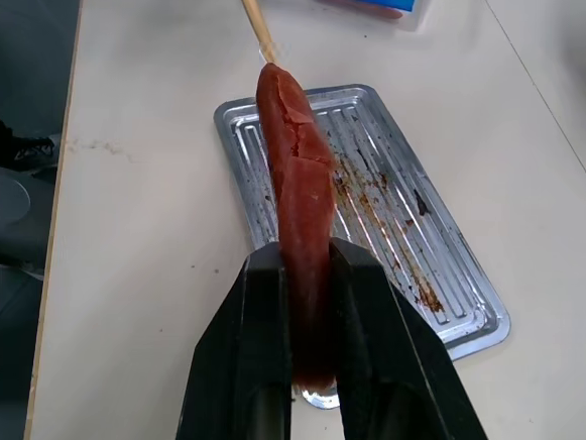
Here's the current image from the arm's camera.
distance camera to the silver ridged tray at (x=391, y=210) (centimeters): 29
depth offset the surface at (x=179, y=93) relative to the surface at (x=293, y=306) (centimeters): 24
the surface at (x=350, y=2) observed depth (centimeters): 39
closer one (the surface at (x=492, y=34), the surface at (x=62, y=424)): surface at (x=62, y=424)
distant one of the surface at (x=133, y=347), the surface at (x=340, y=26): surface at (x=340, y=26)
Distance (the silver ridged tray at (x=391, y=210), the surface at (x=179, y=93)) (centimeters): 19
